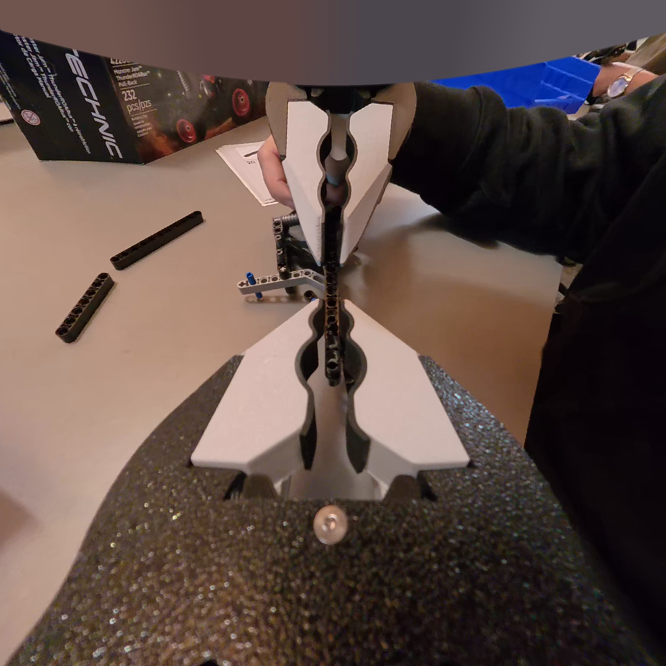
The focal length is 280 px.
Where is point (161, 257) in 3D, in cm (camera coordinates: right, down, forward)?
(-14.0, -6.1, 22.7)

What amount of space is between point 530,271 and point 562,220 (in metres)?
0.054

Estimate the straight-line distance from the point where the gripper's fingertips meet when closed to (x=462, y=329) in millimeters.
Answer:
133

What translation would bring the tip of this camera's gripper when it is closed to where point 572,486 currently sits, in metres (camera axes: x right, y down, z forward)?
(0.148, 0.109, 0.020)

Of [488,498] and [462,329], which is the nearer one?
[488,498]

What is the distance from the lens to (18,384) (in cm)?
15.7

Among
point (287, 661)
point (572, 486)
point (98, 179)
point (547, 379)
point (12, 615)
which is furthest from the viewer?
point (98, 179)

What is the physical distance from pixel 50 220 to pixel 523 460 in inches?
13.68

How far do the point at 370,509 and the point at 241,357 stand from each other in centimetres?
6.4

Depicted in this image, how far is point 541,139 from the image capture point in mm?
253

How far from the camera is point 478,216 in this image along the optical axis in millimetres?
291

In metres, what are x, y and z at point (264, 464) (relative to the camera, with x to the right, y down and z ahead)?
(-0.016, 0.030, 0.064)

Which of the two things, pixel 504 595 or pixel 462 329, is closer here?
pixel 504 595

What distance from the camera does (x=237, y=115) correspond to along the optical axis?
37.1 cm

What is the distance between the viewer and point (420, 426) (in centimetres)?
7.3

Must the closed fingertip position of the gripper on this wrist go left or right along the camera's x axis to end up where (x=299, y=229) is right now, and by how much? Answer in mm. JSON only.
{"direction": "left", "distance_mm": 26}

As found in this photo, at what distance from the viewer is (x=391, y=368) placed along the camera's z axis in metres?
0.092

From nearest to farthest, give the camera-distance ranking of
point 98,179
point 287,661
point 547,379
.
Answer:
1. point 287,661
2. point 547,379
3. point 98,179

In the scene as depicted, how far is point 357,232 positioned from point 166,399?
148mm

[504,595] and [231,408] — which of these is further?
[231,408]

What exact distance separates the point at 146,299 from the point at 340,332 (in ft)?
0.516

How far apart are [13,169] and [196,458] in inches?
14.91

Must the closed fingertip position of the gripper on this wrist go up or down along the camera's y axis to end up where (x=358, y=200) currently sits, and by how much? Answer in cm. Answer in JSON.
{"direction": "up", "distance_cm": 6.0}

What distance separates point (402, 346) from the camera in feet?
0.335

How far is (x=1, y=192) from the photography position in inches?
9.54

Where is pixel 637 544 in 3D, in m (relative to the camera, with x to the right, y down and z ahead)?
(0.160, 0.111, 0.147)

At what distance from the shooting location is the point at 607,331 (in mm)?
193
